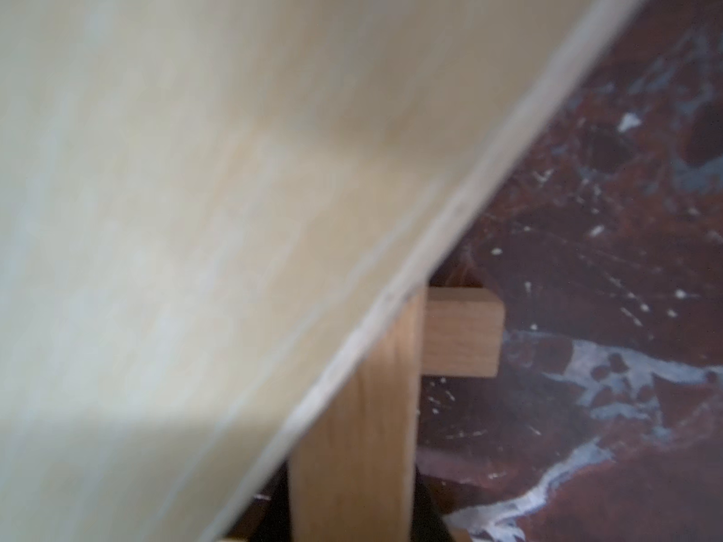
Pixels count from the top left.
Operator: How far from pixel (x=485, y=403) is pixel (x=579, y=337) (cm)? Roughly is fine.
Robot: Estimated: 3 cm.
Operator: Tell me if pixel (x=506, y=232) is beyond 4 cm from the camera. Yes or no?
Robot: Yes
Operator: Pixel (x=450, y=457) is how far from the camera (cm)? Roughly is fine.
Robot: About 10 cm from the camera.
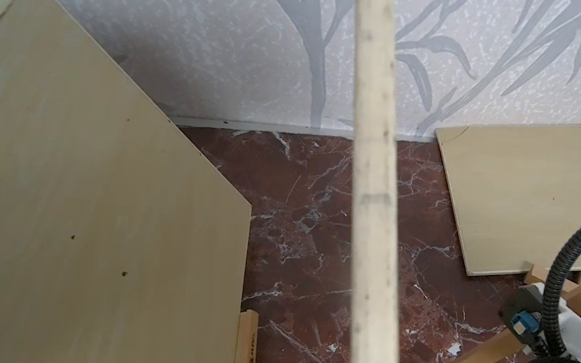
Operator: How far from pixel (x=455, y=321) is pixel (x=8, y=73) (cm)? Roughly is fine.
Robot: Estimated: 52 cm.
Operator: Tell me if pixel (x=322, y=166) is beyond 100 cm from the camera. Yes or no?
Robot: No
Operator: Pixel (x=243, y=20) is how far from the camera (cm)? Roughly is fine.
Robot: About 58 cm from the camera.
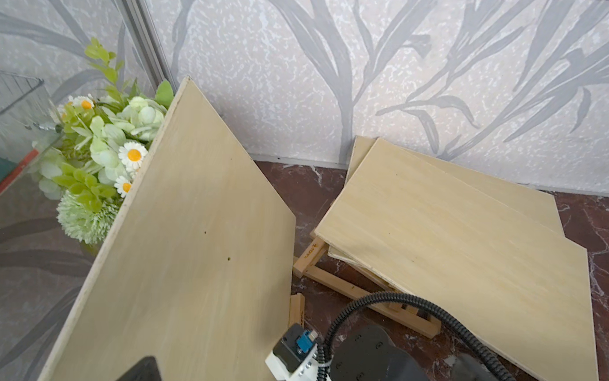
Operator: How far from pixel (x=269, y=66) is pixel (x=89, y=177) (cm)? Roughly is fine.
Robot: Estimated: 40 cm.
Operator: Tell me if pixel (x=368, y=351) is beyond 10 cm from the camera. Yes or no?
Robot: Yes
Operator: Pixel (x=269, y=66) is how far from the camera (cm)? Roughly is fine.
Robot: About 59 cm from the camera.
